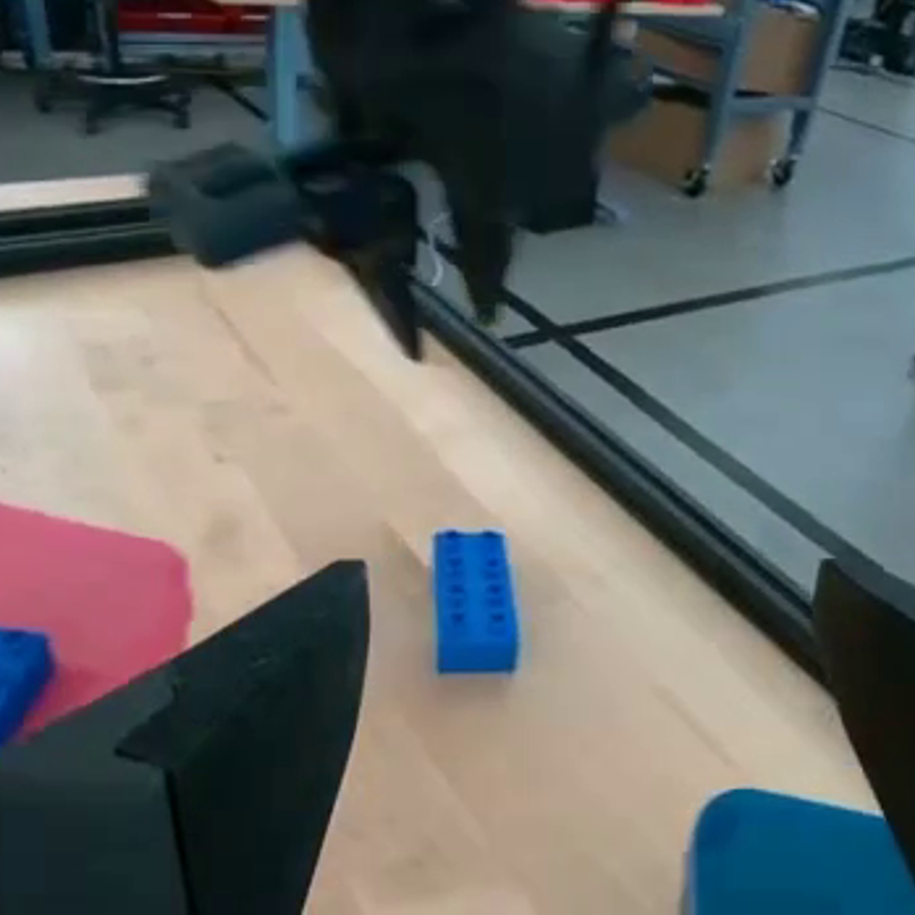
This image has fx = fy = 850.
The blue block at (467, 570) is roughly 1.2 inches across.
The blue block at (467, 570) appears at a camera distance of 14.1 inches.
